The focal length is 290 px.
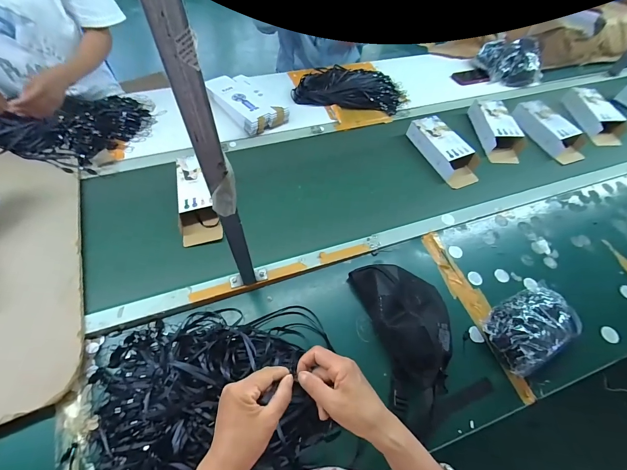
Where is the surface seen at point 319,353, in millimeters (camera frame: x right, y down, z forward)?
(7, 142, 351)

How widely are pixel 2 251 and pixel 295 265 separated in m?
0.65

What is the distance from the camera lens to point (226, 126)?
3.032ft

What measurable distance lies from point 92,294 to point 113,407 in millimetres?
245

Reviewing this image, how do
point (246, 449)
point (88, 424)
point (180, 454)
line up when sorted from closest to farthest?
point (246, 449) < point (180, 454) < point (88, 424)

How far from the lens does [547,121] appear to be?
94.8cm

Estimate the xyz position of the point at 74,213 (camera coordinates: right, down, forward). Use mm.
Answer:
(-585, -54, 715)

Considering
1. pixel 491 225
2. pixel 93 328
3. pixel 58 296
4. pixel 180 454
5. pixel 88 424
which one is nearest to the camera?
pixel 180 454

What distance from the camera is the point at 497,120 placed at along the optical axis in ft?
3.10

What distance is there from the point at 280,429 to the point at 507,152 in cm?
100.6

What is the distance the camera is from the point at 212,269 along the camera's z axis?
0.71m

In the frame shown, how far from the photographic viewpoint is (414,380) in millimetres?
535

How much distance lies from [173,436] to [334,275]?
425mm

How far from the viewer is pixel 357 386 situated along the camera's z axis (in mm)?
324

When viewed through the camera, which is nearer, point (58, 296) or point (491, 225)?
point (58, 296)

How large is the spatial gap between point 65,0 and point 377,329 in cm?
111.4

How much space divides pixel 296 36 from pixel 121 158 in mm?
883

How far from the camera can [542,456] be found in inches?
47.35

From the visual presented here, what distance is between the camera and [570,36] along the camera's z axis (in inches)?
42.48

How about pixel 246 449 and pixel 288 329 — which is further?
pixel 288 329

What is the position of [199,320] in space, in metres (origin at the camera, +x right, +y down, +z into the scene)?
(-0.241, 0.180, 0.617)

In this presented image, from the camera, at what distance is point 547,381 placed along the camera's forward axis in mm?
579

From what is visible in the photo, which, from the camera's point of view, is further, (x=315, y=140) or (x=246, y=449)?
(x=315, y=140)
